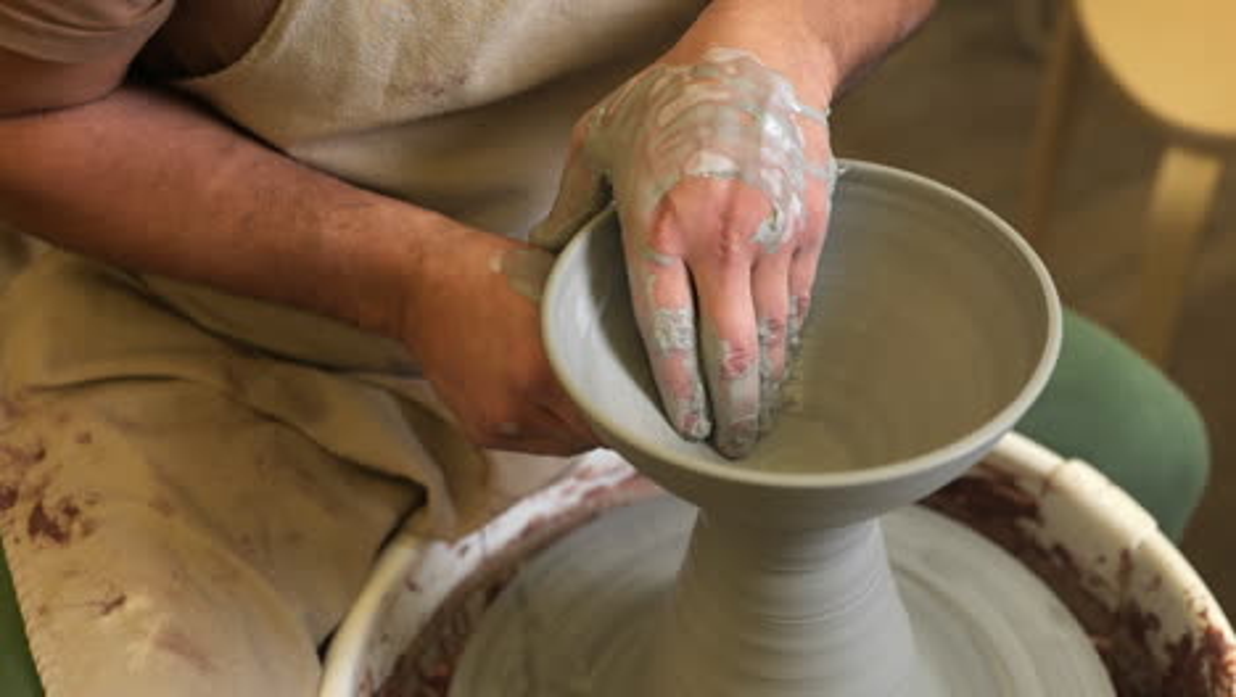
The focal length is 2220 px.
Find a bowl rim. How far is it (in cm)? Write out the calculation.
Pixel: (843, 476)
Edges: (569, 392), (1060, 339)
Size in pixels = sqrt((1060 - 569)^2 + (392 - 339)^2) = 494 px
True size ≈ 21.4 cm
Distance from the camera = focal length * true size / size in pixels = 2220 * 21.4 / 494 = 96.2 cm
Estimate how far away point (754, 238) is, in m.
1.046
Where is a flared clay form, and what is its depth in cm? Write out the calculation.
Pixel: (857, 368)
Edges: (577, 399), (1057, 320)
Size in pixels = sqrt((1057 - 577)^2 + (399 - 320)^2) = 486 px
True size ≈ 23.9 cm
Distance from the camera = focal length * true size / size in pixels = 2220 * 23.9 / 486 = 109.2 cm
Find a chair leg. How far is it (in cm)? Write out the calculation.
Pixel: (1171, 244)
Edges: (1147, 357), (1192, 151)
Size in pixels = sqrt((1192 - 1147)^2 + (357 - 151)^2) = 211 px
True size ≈ 17.0 cm
Distance from the camera = focal length * true size / size in pixels = 2220 * 17.0 / 211 = 178.9 cm
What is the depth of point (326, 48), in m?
1.188
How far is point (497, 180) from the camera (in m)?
1.273
